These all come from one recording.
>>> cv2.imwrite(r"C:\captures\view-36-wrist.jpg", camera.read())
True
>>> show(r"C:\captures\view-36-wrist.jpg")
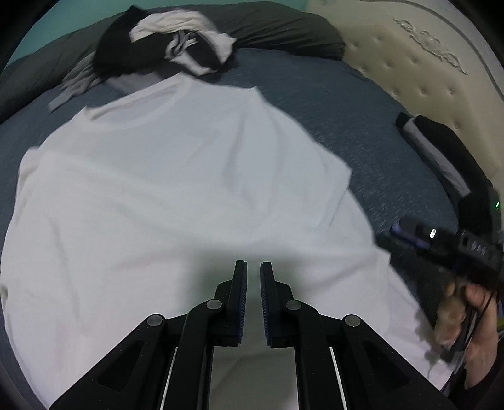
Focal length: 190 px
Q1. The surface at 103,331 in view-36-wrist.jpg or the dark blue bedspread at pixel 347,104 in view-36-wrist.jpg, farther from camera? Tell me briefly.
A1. The dark blue bedspread at pixel 347,104 in view-36-wrist.jpg is the more distant one.

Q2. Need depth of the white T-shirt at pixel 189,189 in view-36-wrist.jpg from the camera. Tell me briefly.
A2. It's about 0.174m away.

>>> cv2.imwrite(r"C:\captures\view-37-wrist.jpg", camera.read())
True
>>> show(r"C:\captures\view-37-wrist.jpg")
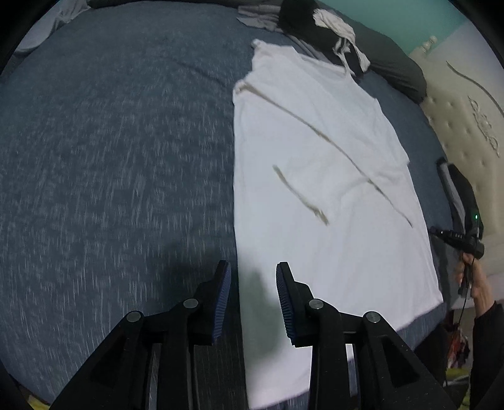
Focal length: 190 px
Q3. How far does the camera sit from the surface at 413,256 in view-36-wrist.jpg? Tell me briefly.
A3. That's 0.210m.

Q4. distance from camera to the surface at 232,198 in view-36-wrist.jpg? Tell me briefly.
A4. The surface at 232,198 in view-36-wrist.jpg sits about 0.179m away.

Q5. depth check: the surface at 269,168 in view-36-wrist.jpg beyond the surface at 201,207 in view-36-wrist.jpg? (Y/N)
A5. Y

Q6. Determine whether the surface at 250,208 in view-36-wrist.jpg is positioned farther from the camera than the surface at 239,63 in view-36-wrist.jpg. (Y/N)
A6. N

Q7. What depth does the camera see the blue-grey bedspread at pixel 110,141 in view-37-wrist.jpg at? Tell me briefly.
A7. The camera is 0.167m from the blue-grey bedspread at pixel 110,141 in view-37-wrist.jpg.

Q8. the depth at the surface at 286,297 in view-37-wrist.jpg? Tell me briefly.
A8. About 0.083m.

